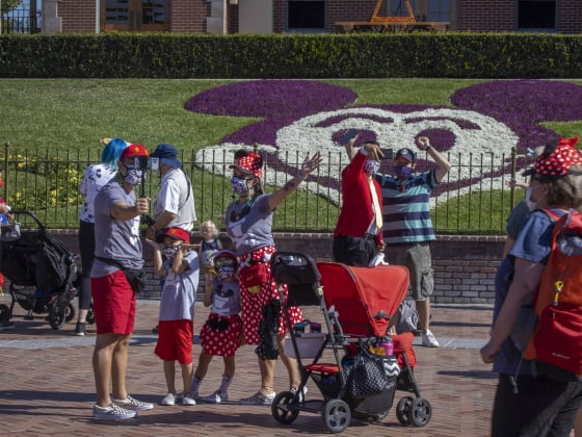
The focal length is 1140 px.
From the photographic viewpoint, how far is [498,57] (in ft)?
79.1

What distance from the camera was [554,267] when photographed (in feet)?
15.3

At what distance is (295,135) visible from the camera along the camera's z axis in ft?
63.2

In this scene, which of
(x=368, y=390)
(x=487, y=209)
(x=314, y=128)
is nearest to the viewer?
(x=368, y=390)

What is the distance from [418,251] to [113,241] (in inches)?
157

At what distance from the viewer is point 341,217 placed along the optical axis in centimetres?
980

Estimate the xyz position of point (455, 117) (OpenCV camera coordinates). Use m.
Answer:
(2.93, -1.80, 20.26)

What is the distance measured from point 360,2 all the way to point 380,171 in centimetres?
1374

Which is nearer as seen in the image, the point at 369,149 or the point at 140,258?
the point at 140,258

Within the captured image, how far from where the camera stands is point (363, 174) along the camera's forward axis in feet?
31.7

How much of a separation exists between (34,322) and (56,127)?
28.7 feet

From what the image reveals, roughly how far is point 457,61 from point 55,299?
14.5 meters

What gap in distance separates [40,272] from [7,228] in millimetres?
550

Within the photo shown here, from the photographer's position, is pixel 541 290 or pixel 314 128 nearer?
pixel 541 290

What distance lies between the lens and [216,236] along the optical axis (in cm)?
900

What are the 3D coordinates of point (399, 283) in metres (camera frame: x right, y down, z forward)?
(0.75, 0.45, 7.87)

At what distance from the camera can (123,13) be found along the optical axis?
2984 centimetres

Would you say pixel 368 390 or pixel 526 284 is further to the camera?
pixel 368 390

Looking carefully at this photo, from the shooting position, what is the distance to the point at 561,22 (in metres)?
28.6

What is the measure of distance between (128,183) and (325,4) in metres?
22.4

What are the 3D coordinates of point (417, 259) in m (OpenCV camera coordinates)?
(1.20, 0.39, 10.77)

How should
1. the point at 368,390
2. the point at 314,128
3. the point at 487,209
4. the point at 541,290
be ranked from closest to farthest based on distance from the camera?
the point at 541,290
the point at 368,390
the point at 487,209
the point at 314,128

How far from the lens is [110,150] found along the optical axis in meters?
8.35
